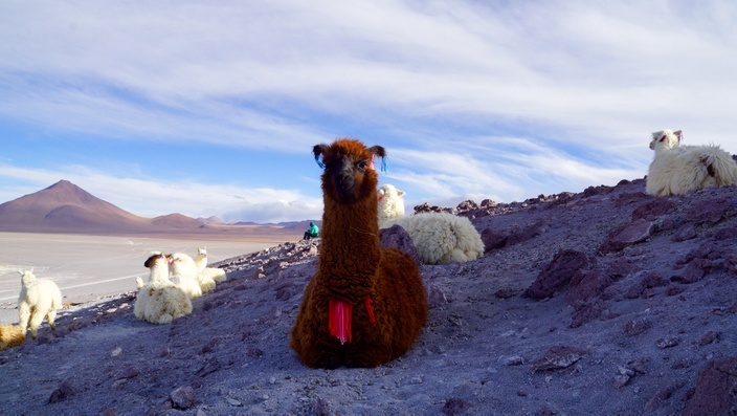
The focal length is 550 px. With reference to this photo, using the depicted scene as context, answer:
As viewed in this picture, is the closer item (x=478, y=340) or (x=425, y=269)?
(x=478, y=340)

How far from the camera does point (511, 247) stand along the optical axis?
10.6 metres

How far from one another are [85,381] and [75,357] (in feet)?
5.64

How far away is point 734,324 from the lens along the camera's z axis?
3686 mm

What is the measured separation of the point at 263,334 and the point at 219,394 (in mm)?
2432

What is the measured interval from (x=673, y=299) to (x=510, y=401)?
205cm

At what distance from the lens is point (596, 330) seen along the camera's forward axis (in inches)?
182

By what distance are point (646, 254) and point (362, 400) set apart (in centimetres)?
444

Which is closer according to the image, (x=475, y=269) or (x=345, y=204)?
(x=345, y=204)

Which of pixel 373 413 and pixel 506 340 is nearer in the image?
pixel 373 413

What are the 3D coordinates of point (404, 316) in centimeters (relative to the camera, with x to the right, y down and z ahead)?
(36, 109, 548)

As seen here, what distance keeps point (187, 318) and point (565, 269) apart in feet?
21.1

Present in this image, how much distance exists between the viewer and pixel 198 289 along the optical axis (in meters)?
11.7

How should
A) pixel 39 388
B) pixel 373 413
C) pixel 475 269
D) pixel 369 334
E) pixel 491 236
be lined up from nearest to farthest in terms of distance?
pixel 373 413 < pixel 369 334 < pixel 39 388 < pixel 475 269 < pixel 491 236

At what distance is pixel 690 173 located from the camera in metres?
10.7

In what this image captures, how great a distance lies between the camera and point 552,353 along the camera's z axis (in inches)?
161

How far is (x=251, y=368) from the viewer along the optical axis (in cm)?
530

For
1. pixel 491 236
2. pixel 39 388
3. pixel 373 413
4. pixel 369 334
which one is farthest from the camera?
pixel 491 236

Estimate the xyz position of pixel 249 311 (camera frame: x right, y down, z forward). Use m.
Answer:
(-1.85, 1.61, 8.50)

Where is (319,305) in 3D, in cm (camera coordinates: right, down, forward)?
(-46, 92, 516)

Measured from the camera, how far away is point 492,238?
449 inches

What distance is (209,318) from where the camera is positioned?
9039mm

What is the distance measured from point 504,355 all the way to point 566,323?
3.11ft
